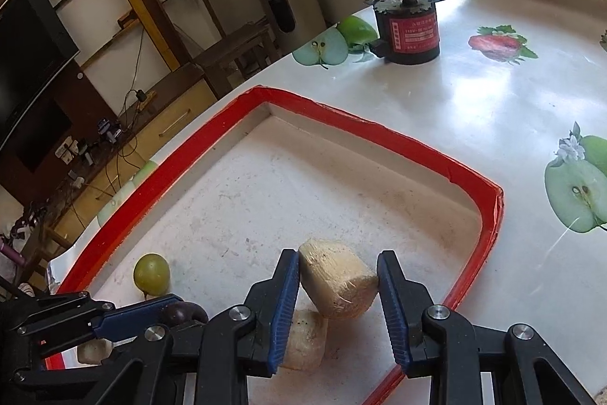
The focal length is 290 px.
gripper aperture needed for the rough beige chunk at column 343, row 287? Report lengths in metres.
0.026 meters
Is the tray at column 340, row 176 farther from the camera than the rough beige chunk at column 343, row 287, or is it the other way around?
the tray
